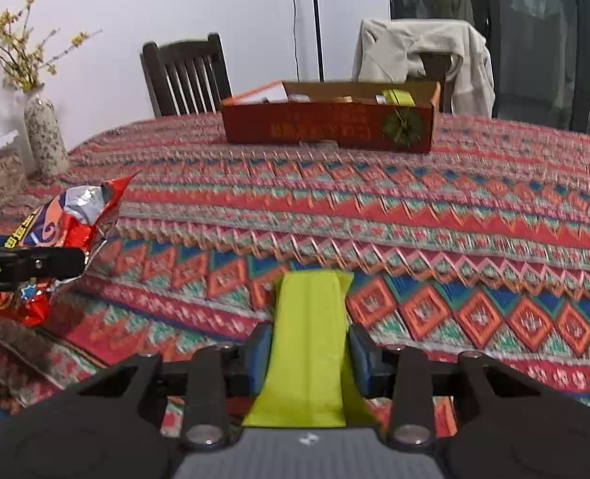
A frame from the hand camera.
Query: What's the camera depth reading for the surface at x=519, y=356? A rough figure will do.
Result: approx. 17 centimeters
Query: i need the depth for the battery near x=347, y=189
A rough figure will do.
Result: can't see any battery
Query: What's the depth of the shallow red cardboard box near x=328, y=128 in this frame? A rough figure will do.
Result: approx. 48 centimeters
